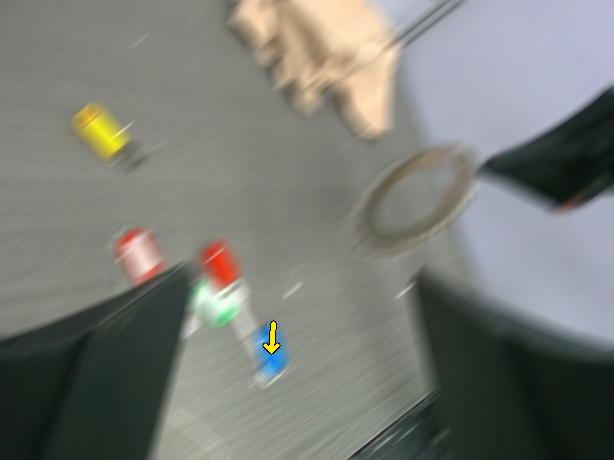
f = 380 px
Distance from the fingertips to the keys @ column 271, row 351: 25.4 cm.
